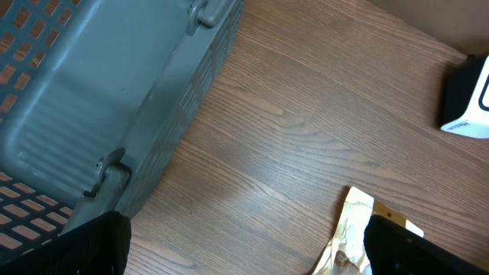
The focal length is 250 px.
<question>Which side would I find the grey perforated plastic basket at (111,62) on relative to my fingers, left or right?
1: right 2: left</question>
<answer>2: left</answer>
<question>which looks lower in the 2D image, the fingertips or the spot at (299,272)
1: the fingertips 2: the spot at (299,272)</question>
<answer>2: the spot at (299,272)</answer>
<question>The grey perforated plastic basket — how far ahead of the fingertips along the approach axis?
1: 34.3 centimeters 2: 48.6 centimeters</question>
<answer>1: 34.3 centimeters</answer>
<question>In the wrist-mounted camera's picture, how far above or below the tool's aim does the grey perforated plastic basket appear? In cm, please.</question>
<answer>Up: 0.7 centimeters</answer>
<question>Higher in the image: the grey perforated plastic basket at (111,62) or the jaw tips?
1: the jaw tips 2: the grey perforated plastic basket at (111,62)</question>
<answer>2: the grey perforated plastic basket at (111,62)</answer>
